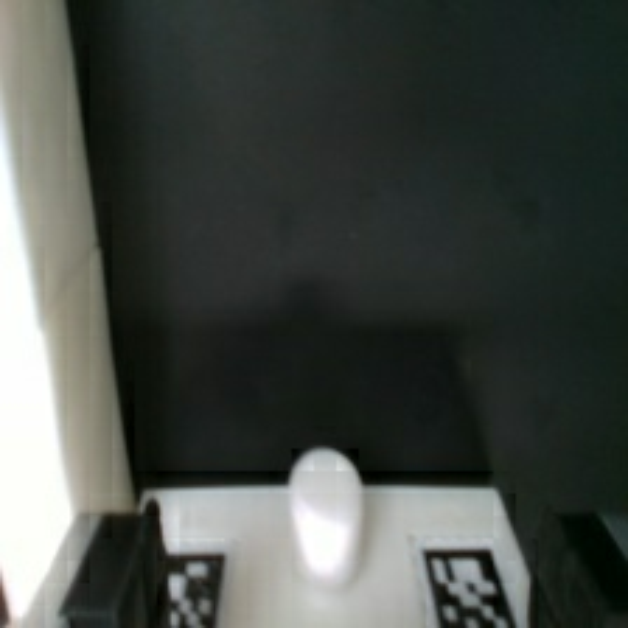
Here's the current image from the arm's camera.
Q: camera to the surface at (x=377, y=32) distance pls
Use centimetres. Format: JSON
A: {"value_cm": 11.2}
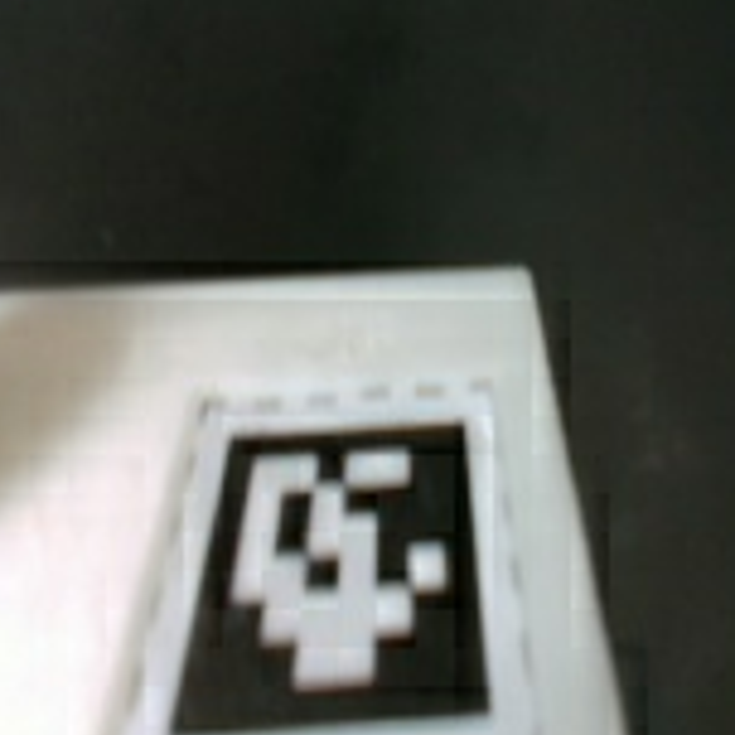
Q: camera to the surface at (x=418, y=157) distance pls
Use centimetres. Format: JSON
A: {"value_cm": 12.9}
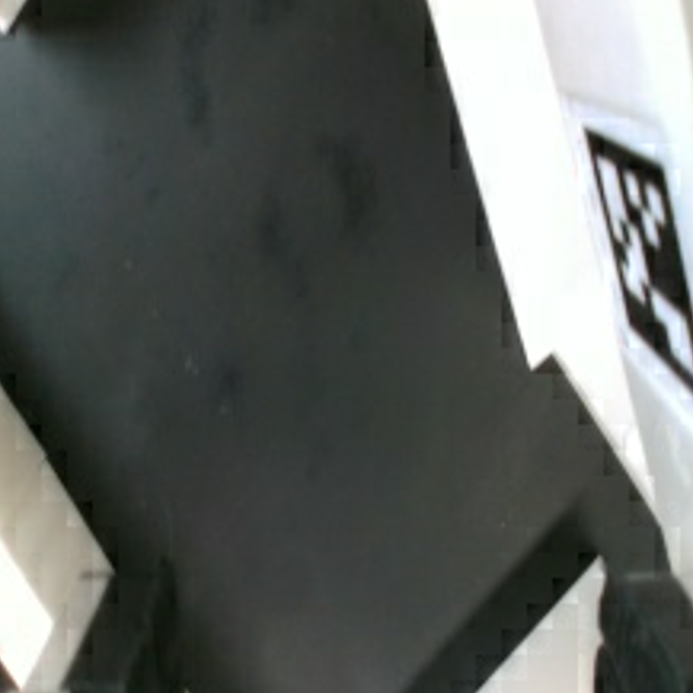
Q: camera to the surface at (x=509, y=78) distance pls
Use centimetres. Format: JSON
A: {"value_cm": 16.7}
